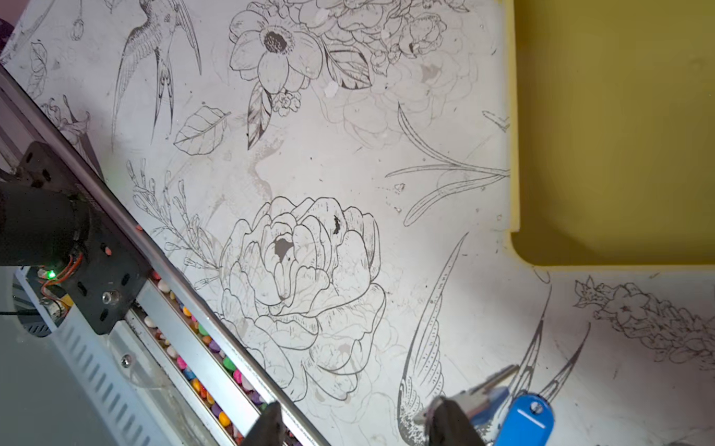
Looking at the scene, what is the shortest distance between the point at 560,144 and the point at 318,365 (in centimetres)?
20.0

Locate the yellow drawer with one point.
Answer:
[519,130]

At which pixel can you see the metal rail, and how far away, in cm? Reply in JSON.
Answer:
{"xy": [191, 305], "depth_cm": 28.1}

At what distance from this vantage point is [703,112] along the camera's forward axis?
0.594 feet

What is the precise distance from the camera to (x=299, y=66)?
273 millimetres

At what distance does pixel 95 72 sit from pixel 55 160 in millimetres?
91

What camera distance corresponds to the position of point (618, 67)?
0.638ft

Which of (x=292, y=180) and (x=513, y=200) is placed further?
(x=292, y=180)

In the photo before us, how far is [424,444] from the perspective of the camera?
213 millimetres

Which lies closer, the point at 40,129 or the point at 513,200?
the point at 513,200

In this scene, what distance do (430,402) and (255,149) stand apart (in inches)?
8.26

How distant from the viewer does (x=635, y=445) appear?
0.587 ft

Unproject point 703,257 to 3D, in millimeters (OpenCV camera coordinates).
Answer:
(174, 16, 176)

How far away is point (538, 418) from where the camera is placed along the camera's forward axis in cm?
19.3

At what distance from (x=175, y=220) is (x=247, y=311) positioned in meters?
0.101

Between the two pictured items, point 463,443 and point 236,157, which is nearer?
point 463,443

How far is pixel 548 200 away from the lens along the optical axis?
201 mm

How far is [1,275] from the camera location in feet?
1.191

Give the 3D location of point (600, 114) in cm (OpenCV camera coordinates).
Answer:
(13.6, -5.7, 19.6)
